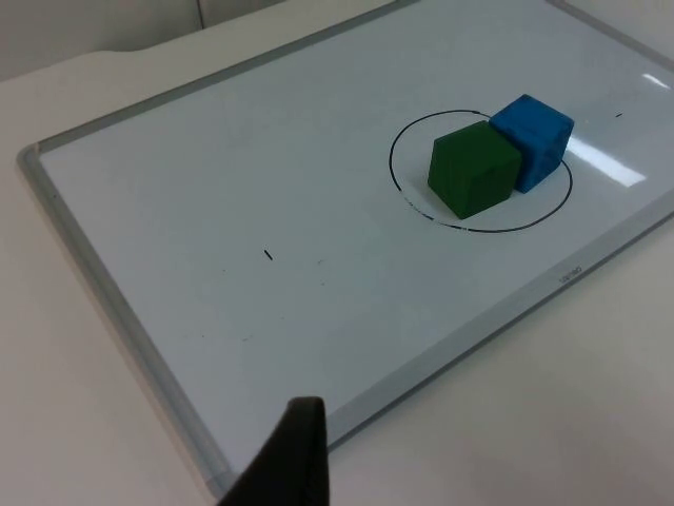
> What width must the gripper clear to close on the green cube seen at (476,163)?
The true width of the green cube seen at (476,163) is 71 millimetres.
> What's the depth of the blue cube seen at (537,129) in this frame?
The picture puts the blue cube seen at (537,129) at a depth of 510 millimetres.
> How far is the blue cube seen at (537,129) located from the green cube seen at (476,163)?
A string stretched from the blue cube seen at (537,129) to the green cube seen at (476,163) would measure 65 millimetres.
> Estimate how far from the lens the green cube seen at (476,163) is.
The picture puts the green cube seen at (476,163) at a depth of 487 millimetres.
